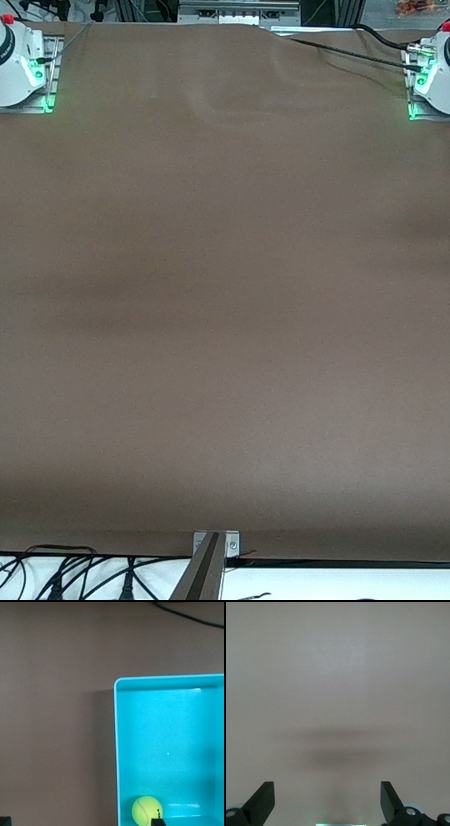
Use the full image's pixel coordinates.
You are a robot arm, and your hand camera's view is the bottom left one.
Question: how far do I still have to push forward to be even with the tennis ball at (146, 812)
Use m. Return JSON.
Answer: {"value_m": 0.302}

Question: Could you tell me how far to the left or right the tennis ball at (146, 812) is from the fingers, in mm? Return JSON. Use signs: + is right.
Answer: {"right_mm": 111}

